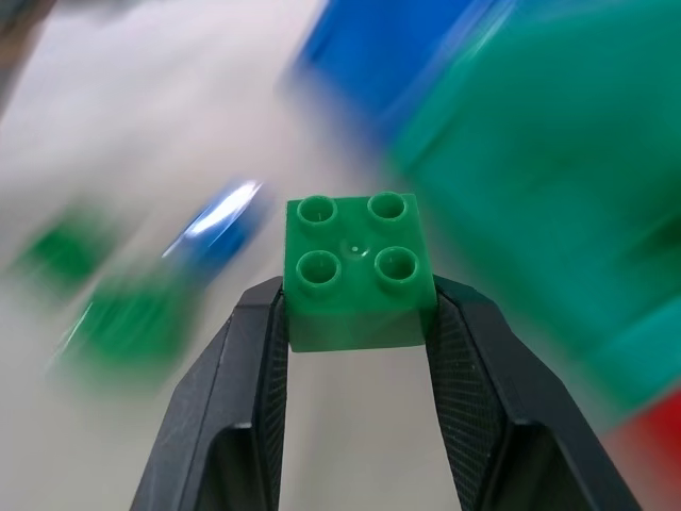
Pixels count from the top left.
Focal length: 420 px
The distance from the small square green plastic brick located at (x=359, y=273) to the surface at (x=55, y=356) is 14 centimeters.
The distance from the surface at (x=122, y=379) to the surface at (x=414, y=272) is 12 centimeters.
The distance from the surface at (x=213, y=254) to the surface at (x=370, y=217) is 11 centimeters.
